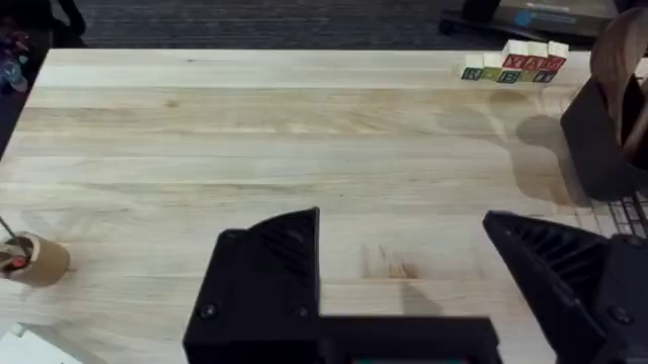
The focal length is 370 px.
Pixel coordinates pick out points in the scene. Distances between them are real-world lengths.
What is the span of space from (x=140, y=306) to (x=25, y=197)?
0.26 m

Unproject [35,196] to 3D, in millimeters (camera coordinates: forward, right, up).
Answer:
(554, -428, -16)

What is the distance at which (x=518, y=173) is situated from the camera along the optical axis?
1.822ft

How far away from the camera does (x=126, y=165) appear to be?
0.57m

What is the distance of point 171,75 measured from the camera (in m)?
0.66

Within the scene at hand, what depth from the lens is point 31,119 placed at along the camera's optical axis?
618mm

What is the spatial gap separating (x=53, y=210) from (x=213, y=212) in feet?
0.78

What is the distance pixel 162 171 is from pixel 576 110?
1.992 ft

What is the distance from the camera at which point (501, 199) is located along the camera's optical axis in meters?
0.54

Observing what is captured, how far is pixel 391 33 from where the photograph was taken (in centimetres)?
195.4

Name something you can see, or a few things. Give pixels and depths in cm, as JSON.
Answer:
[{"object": "small cardboard roll", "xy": [36, 257], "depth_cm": 45.4}]

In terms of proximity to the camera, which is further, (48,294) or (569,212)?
(569,212)

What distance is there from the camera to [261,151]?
582mm

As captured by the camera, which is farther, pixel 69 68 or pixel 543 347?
pixel 69 68

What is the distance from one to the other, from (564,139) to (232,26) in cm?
184.2

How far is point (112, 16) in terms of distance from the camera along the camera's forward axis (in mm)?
2058

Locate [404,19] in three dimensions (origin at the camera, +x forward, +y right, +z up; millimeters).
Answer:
(2014, 455, 908)

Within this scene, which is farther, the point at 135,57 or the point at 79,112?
the point at 135,57
